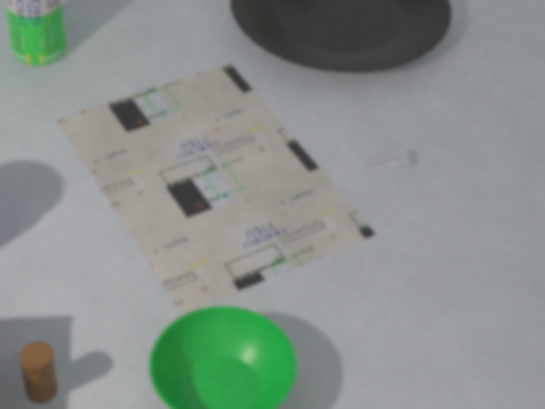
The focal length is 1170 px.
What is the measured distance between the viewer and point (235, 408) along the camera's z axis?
98.7 cm

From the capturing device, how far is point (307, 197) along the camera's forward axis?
3.833ft

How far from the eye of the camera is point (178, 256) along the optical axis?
1.106 meters

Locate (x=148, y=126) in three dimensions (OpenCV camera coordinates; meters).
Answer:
(-0.131, -0.082, 1.231)

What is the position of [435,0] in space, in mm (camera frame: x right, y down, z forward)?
(195, -244, 1387)

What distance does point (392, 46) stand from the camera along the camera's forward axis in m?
1.334

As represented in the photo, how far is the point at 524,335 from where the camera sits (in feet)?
3.476

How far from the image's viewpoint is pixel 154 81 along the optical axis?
1283 mm

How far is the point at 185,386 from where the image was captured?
1000 millimetres

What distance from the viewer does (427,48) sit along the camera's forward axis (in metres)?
1.318

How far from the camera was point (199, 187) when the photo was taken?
1171mm
